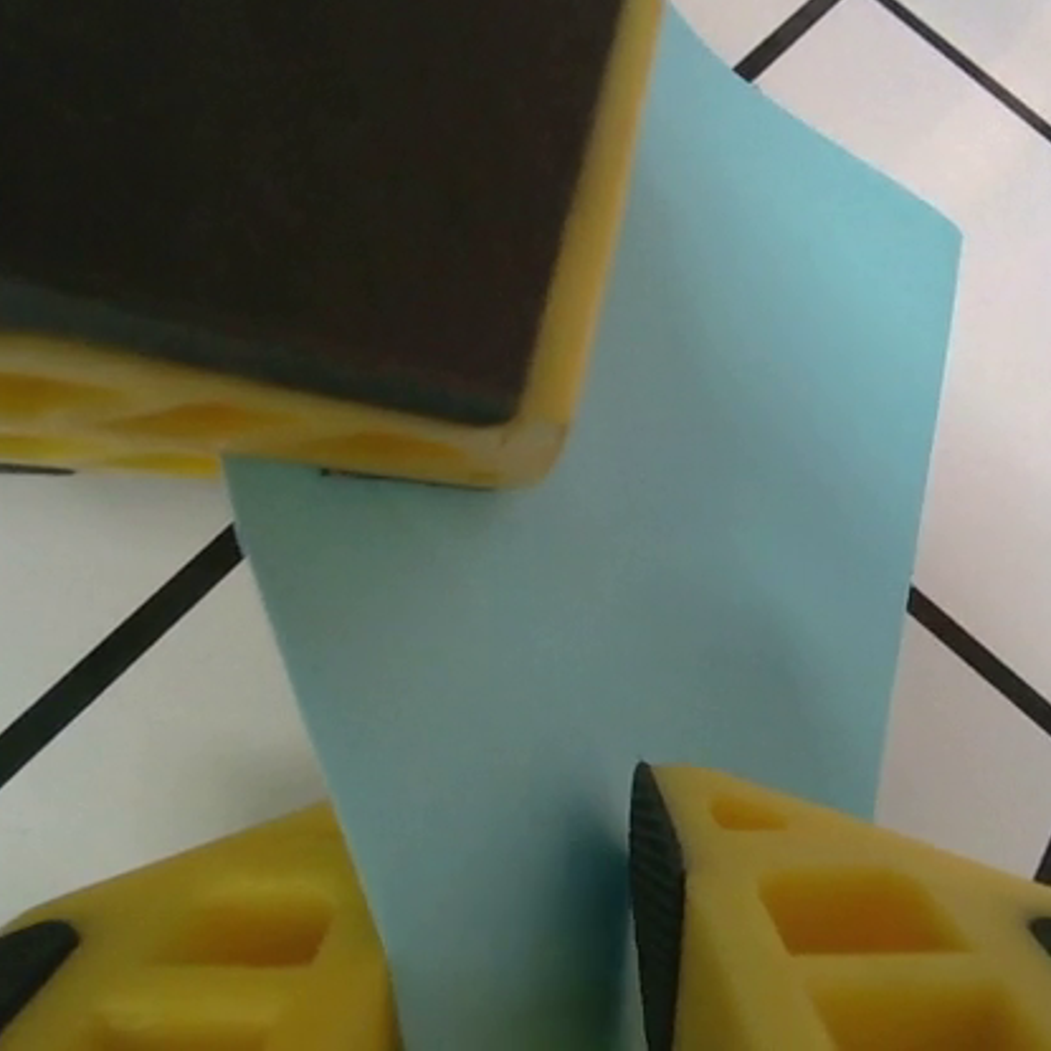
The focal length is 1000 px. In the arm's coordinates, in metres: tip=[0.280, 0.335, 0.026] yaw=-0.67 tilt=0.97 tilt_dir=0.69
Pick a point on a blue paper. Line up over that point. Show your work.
Blue paper: pixel (690, 601)
Spot straight below the gripper: (549, 823)
Offset right in the picture ≈ 0.021 m
Offset up in the picture ≈ 0.025 m
Picture right, in the arm's axes = (cos(yaw), sin(yaw)) = (cos(-0.67), sin(-0.67)) = (0.784, -0.621)
Picture up, in the arm's axes = (-sin(yaw), cos(yaw)) = (0.621, 0.784)
Move = offset right × picture right + offset up × picture up = 0.021 × (0.784, -0.621) + 0.025 × (0.621, 0.784) = (0.032, 0.007) m
New position = tip + move = (0.280, 0.335) + (0.032, 0.007) = (0.312, 0.342) m
Distance to move = √(0.032² + 0.007²) = 0.033 m
Lined up before moving (within 0.02 m)? 0.033 ≥ 0.02, so no
